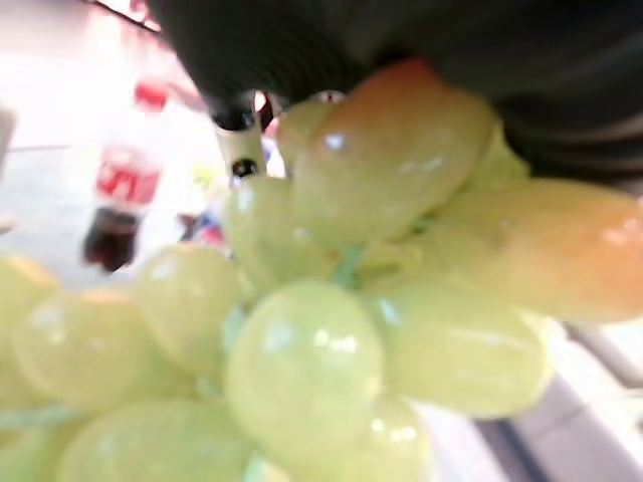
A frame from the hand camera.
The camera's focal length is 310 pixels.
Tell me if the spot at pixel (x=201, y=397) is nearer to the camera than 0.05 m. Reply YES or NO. NO.
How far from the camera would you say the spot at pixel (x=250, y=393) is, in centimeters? 7.4 cm.
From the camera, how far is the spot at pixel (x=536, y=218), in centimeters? 6.4 cm.
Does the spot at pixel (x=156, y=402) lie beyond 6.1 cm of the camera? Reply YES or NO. YES.
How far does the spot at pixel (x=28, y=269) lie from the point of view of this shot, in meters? 0.092 m.
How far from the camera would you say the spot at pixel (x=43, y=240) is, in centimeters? 34.8 cm.
